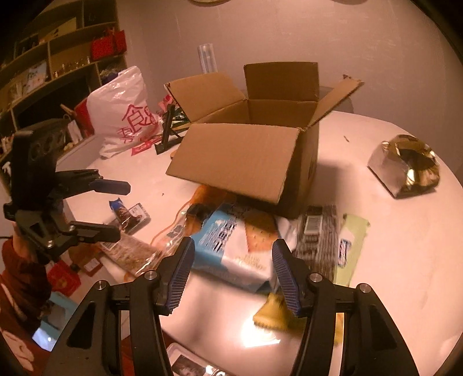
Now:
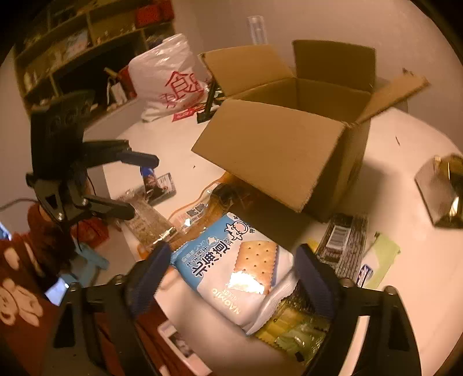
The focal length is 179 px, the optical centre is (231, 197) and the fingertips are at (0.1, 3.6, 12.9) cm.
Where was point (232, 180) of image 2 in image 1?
[202, 199]
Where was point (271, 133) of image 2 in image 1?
[239, 146]
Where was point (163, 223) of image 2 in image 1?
[147, 248]
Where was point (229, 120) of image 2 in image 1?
[200, 141]
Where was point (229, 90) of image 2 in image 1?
[194, 116]
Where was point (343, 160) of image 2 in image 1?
[302, 161]
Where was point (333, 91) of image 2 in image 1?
[283, 105]
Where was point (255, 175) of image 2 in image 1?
[232, 182]
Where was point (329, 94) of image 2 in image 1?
[280, 109]
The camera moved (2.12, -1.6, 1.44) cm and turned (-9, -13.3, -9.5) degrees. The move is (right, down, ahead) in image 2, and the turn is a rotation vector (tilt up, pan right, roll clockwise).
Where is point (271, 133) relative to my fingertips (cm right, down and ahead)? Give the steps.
Match in image 1: (239, 146)
Lens distortion: small
Corrected for the turn = (239, 146) rotated by (9, 13.3, 9.5) degrees = (296, 117)
Parallax in x = 296 − 271 = 25 px
Pixels from centre = 296 − 231 = 65 px
Depth = (focal length × move right − pixels from centre × move ahead) / parallax = (179 × 2.12 − 65 × 1.44) / 25 = (379.48 − 93.6) / 25 = 285.88 / 25 = 11.4 cm
Right of the camera ≈ 2.8 cm
Down from the camera ≈ -4.3 cm
From the fingertips = (right, down, depth) − fingertips = (2.8, -4.3, 11.4) − (0.1, 3.6, 12.9) = (2.7, -7.9, -1.5) cm
Would closing now pinch that exact spot? no
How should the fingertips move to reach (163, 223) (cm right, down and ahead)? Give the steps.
Match in image 1: (147, 248)
Lens distortion: too large to triangulate
Depth ≈ 19.9 cm
Right of the camera ≈ -8.0 cm
Down from the camera ≈ 3.0 cm
From the fingertips = (right, down, depth) − fingertips = (-8.0, 3.0, 19.9) − (0.1, 3.6, 12.9) = (-8.1, -0.6, 7.0) cm
Would closing now pinch that exact spot? no
